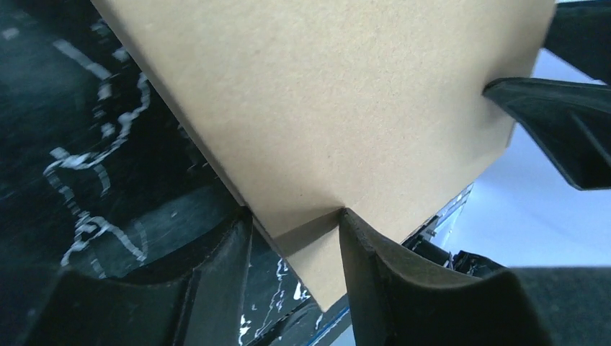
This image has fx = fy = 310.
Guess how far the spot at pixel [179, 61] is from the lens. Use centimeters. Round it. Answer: That's 7 centimeters.
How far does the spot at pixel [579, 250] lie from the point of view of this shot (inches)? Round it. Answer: 23 inches, roughly.
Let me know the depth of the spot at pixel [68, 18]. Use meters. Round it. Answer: It's about 0.10 meters away.
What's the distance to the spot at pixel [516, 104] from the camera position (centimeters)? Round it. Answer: Its depth is about 16 centimeters.
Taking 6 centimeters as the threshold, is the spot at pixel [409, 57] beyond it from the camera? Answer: yes
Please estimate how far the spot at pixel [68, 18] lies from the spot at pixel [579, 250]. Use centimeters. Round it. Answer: That's roughly 82 centimeters.
